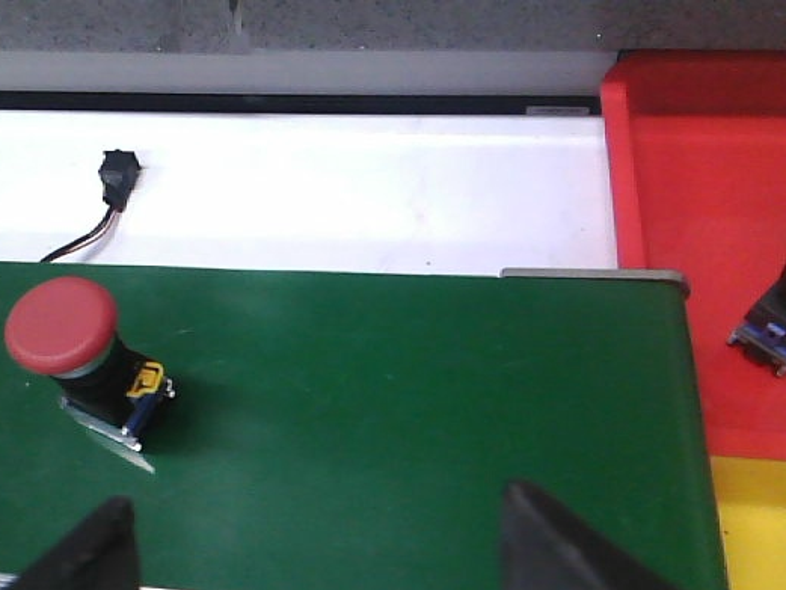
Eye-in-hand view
To reach the yellow tray seen at (753, 528), the hand has to go right.
Measured left/right from the fingertips, the red tray seen at (708, 227) sits 210 mm right.
Along the tool axis, the red tray seen at (708, 227) sits beyond the tool tip by 306 mm.
